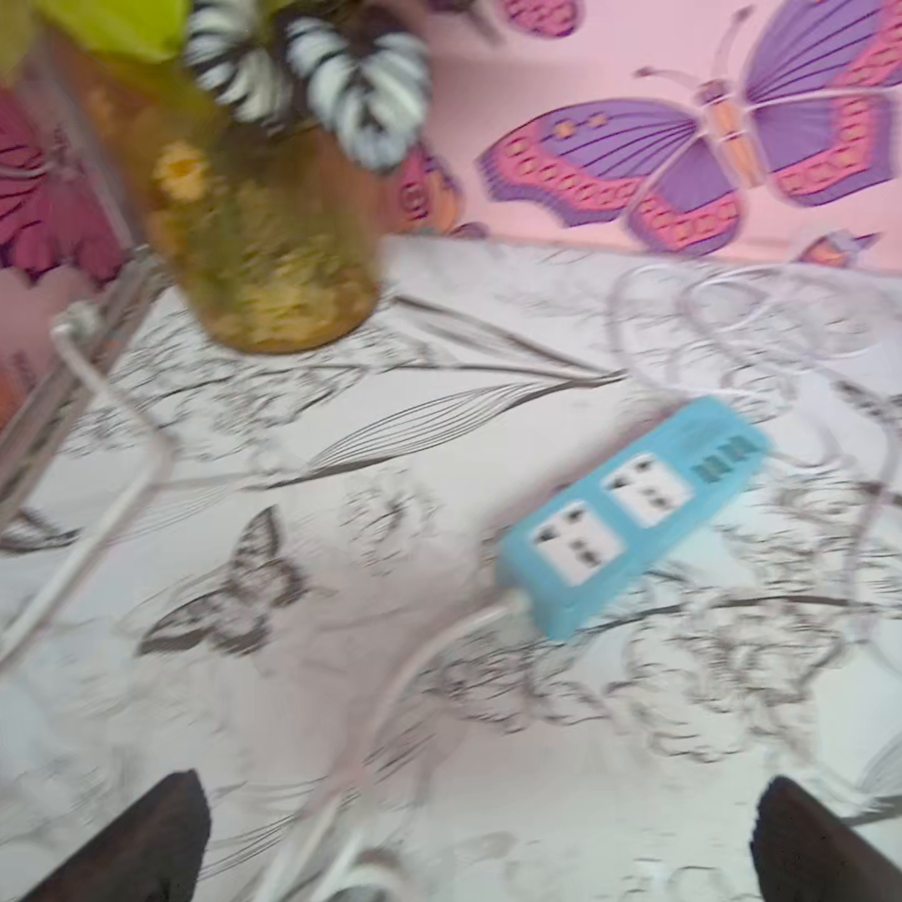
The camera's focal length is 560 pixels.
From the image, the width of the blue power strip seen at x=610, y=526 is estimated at 5.2 cm.
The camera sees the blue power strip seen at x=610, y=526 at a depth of 27.1 cm.
